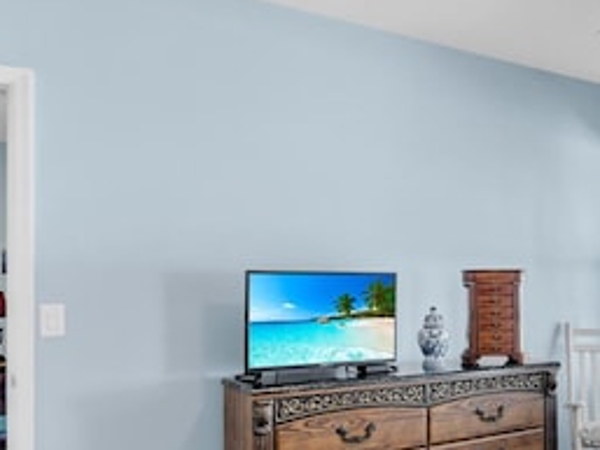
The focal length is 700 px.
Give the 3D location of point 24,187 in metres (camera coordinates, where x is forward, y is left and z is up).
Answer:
(3.08, 1.04, 0.14)

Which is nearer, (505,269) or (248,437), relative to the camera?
(248,437)

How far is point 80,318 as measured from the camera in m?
3.12

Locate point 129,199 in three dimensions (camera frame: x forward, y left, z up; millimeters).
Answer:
(3235, 686, 100)

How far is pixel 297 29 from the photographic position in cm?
359

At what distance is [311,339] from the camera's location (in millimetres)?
3167

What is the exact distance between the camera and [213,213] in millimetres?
3374

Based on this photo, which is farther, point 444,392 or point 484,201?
point 484,201

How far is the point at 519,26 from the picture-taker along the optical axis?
3569 mm

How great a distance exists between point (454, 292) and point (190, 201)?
152 cm

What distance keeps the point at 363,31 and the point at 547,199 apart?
5.07 ft

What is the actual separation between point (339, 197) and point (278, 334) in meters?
0.87

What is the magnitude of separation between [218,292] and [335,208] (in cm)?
72

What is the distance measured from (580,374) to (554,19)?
2.10 m

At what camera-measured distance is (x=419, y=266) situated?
3.81 m

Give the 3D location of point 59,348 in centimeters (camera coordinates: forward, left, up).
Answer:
(309, 93, -51)

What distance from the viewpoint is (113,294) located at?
10.4 ft

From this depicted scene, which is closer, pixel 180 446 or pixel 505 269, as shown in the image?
pixel 180 446

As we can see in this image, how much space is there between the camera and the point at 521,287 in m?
3.97

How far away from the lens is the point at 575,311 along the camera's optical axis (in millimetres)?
4237

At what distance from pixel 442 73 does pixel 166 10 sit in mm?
1479
